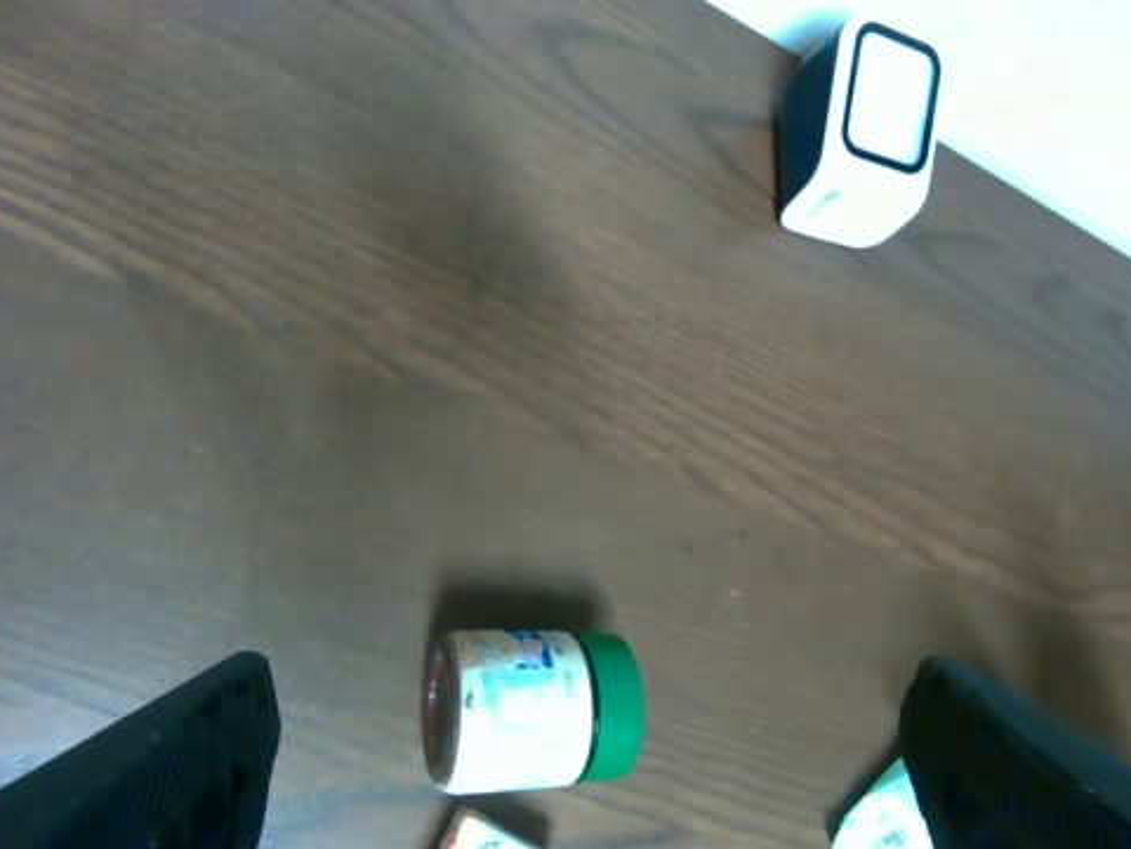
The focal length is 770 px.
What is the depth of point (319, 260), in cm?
38.5
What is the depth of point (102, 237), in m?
0.34
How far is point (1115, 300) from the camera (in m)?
0.67
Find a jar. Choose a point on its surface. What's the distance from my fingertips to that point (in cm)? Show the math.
Where the fingertips would meet: at (578, 696), depth ≈ 9.5 cm
Jar: at (536, 708), depth ≈ 31.3 cm
Ahead = object depth − fingertip depth = 31.3 − 9.5 = 21.8 cm
Right of the fingertips ≈ -1.9 cm
Down from the fingertips ≈ 8.2 cm
Straight-line distance = √(ahead² + right² + down²) = √(21.8² + (-1.9)² + 8.2²) = 23.4 cm
